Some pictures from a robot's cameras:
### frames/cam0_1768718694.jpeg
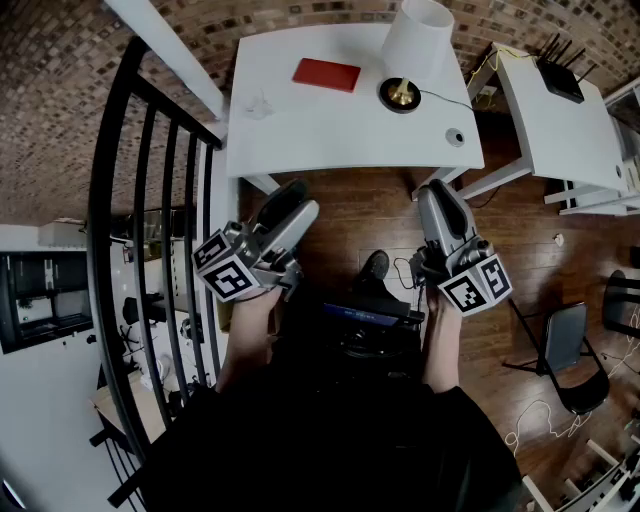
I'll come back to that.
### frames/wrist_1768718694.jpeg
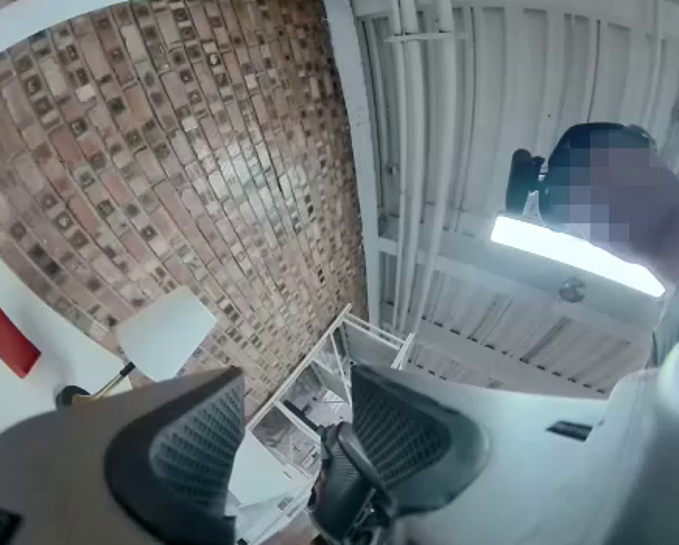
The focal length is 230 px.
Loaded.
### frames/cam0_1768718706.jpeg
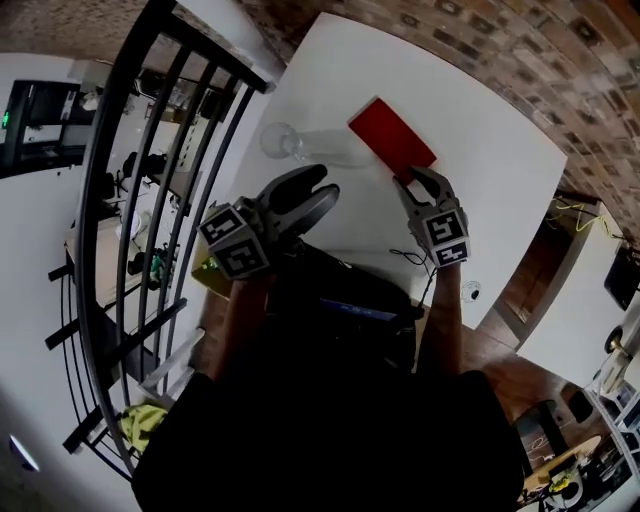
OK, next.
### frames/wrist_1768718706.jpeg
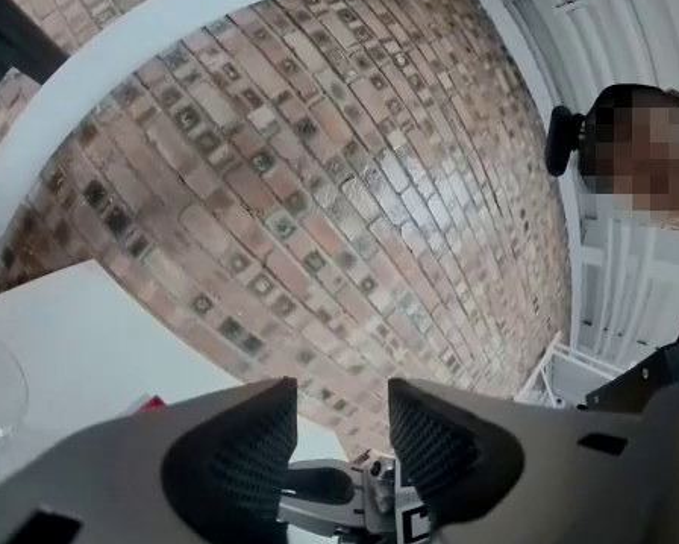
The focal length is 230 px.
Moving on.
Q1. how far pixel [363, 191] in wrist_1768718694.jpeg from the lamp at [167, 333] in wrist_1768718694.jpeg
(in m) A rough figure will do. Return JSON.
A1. {"result_m": 1.65}

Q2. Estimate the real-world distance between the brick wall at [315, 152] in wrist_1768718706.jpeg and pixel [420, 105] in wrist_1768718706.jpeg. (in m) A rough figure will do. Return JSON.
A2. {"result_m": 0.37}

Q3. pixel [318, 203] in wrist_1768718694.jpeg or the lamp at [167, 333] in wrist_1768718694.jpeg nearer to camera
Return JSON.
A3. {"result": "lamp at [167, 333] in wrist_1768718694.jpeg"}

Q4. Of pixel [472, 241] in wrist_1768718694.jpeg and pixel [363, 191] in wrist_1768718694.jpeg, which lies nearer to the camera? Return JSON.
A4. {"result": "pixel [363, 191] in wrist_1768718694.jpeg"}

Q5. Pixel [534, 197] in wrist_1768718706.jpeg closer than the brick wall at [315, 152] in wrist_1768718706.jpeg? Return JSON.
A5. {"result": false}

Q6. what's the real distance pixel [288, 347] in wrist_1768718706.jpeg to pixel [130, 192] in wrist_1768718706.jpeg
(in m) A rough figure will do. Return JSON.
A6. {"result_m": 0.51}

